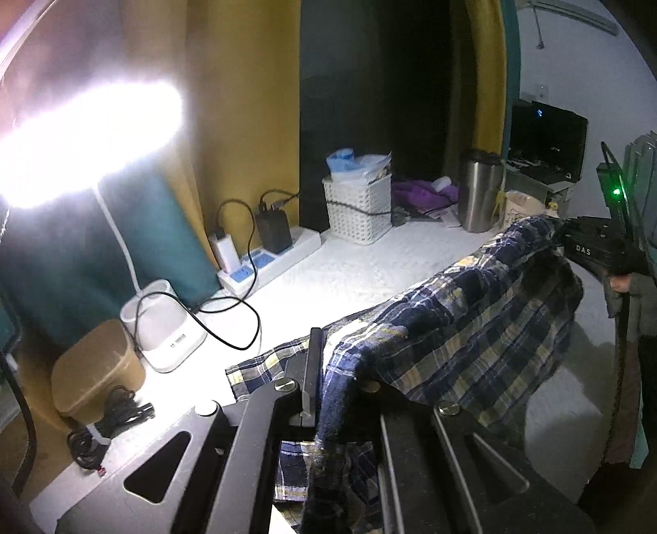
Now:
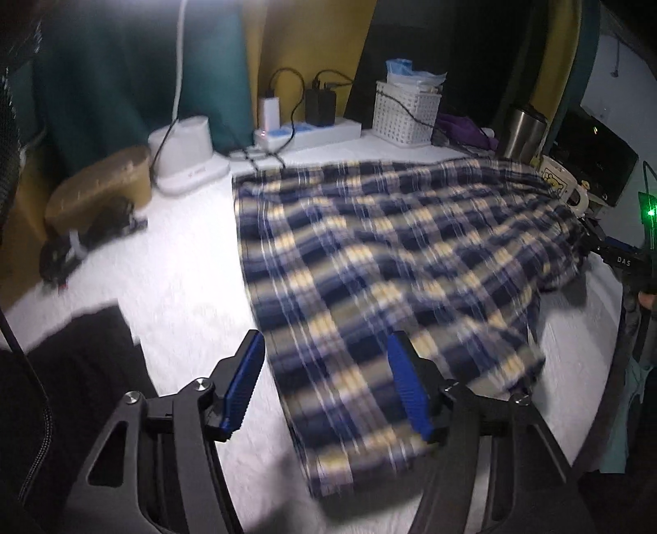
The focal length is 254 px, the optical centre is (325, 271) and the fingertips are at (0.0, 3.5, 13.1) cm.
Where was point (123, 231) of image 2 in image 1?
[133, 418]
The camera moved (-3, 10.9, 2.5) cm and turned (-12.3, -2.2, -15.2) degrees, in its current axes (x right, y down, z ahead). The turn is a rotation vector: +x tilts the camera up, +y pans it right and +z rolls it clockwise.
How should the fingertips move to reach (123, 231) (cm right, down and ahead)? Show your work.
In image 1: (133, 418)
Lens distortion: too large to triangulate
Depth ≈ 21.0 cm
Right of the camera ≈ -22.2 cm
Down from the camera ≈ -4.5 cm
Offset = (right, down, depth) - fingertips = (-22.2, -4.5, 21.0) - (0.0, 3.5, 13.1) = (-22.2, -8.0, 7.9) cm
Between the fingers? no
